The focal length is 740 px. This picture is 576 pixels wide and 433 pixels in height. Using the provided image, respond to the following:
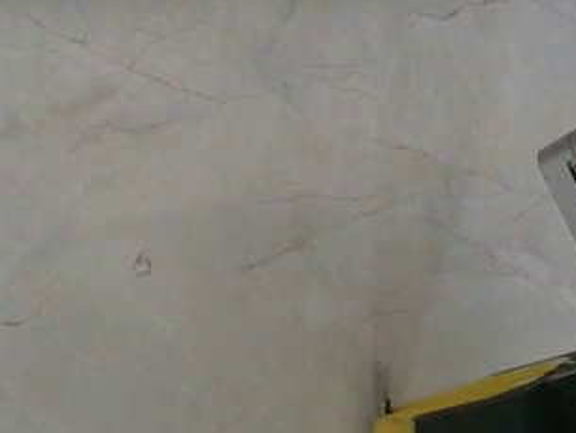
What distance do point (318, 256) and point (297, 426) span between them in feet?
0.18

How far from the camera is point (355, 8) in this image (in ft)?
0.85

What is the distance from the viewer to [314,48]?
0.25 metres

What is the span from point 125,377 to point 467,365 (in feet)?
0.45

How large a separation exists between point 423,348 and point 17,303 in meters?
0.14

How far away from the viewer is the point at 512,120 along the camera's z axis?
0.30m

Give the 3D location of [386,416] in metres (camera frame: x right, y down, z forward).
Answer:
(0.032, 0.064, 0.235)

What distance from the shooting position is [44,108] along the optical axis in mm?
192

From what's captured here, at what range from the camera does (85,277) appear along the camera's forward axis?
19.3cm

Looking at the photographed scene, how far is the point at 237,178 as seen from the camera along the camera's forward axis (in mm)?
224

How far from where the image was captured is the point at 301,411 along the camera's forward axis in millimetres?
229

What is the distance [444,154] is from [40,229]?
15.4cm

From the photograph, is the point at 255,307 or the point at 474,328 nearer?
the point at 255,307

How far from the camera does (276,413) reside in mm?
224

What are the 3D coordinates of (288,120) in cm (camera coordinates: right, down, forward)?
(0.0, -3.0, 23.8)

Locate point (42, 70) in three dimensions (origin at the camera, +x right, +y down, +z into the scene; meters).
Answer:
(-0.063, -0.037, 0.193)

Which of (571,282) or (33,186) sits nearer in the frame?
(33,186)

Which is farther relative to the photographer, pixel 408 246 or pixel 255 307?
pixel 408 246

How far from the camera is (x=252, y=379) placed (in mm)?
220

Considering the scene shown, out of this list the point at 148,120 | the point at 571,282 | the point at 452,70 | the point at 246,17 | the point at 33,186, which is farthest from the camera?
the point at 571,282

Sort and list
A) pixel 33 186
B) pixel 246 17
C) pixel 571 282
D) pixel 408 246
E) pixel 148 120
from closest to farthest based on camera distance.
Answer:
pixel 33 186 → pixel 148 120 → pixel 246 17 → pixel 408 246 → pixel 571 282

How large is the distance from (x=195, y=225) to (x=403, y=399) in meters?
0.10

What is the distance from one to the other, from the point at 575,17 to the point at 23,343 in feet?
0.90
